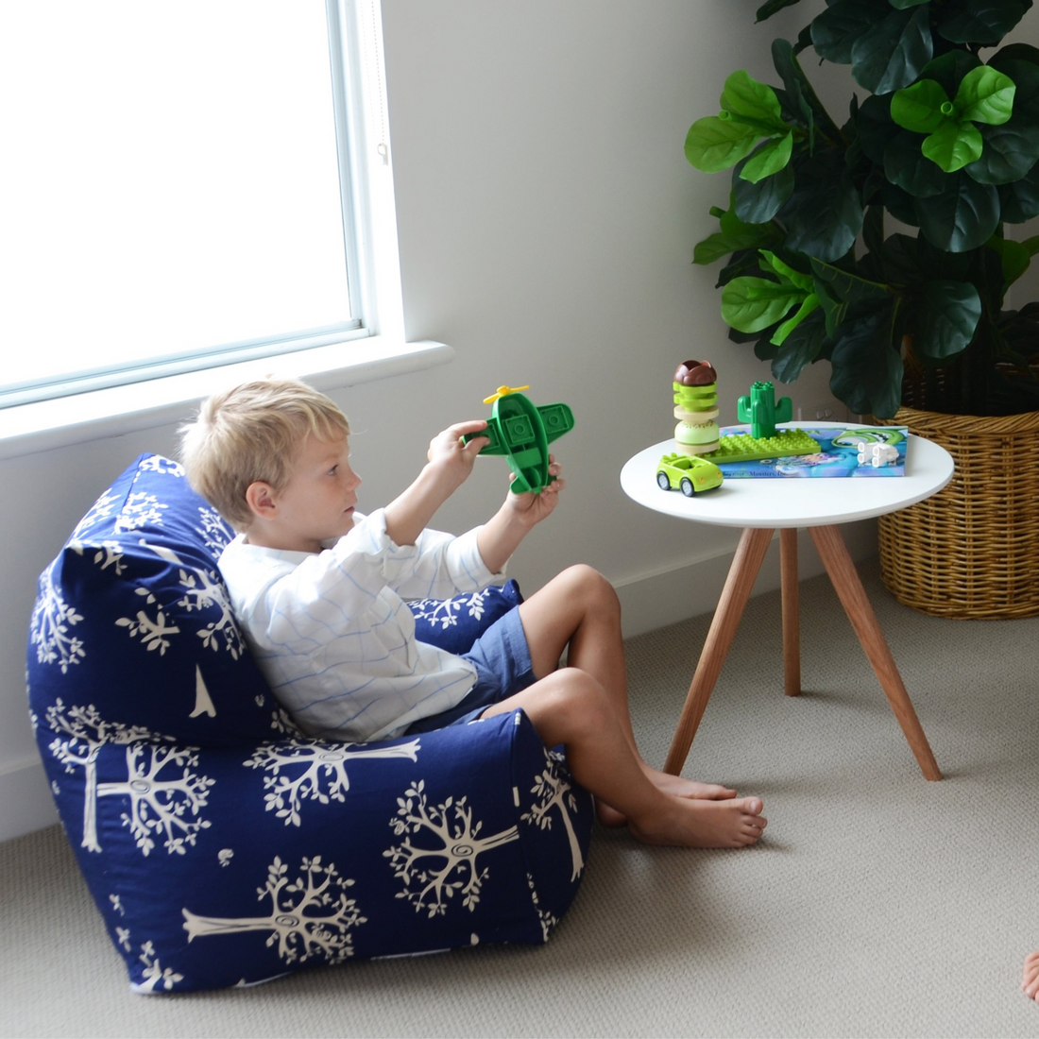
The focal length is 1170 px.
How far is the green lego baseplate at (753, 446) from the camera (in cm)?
194.3
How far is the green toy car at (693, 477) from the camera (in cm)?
182.3
